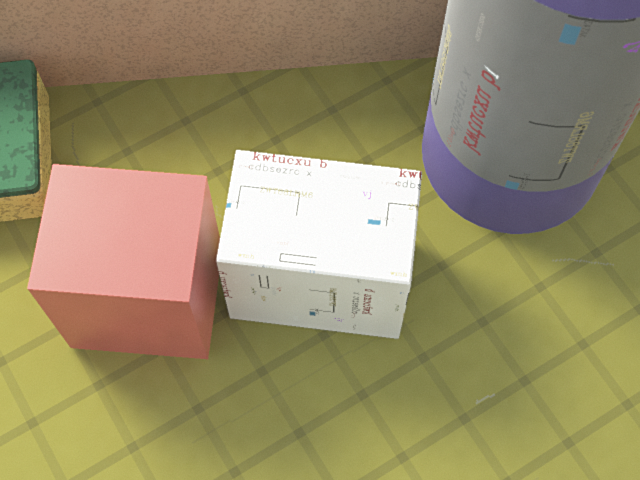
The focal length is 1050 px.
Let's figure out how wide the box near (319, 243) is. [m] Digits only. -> 0.066
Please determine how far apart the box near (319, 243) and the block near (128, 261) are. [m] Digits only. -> 0.065
